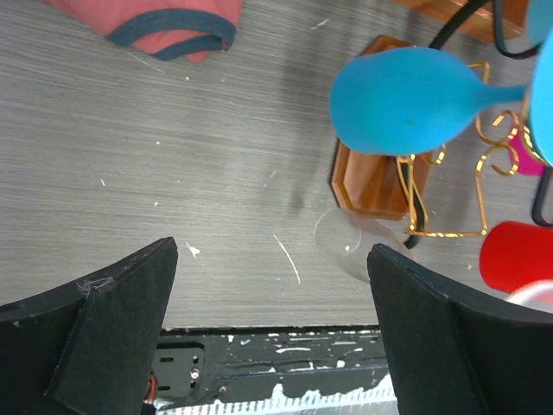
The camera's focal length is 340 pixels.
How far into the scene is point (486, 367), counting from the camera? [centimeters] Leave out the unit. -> 6.7
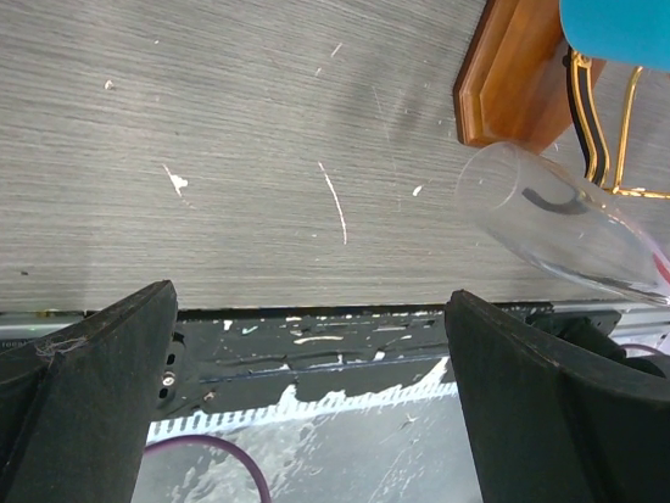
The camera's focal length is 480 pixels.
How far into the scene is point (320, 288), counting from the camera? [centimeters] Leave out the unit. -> 39.8
